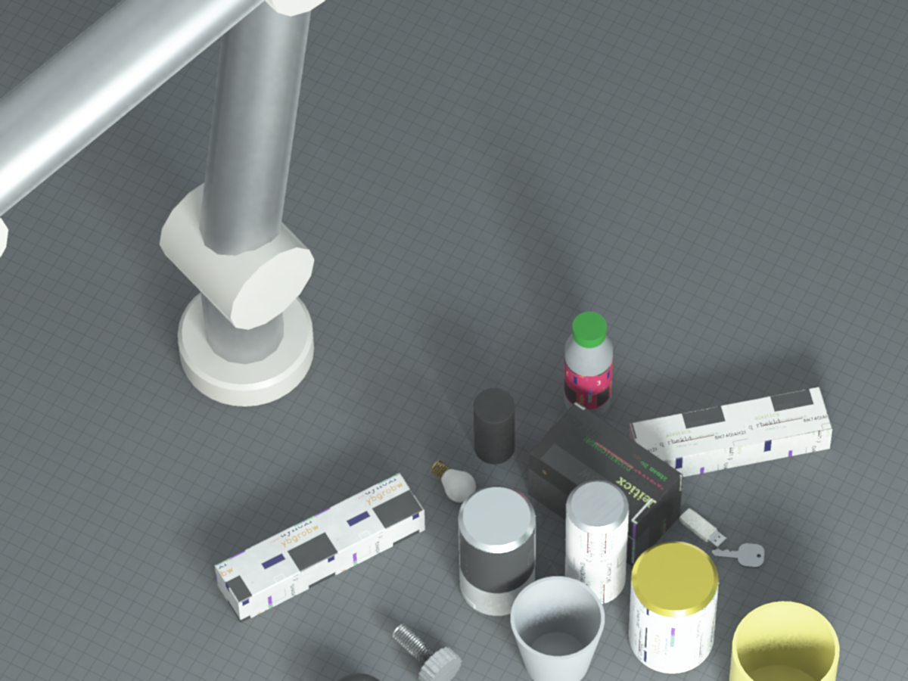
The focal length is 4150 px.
> What's the range from the camera to the cup at <557, 628>?
~3.62 metres.
> How far is the can at <673, 607> from me, looking through this camera?
~3.52 metres.
> Quick one: depth of point <123, 541>?
~3.69 metres.
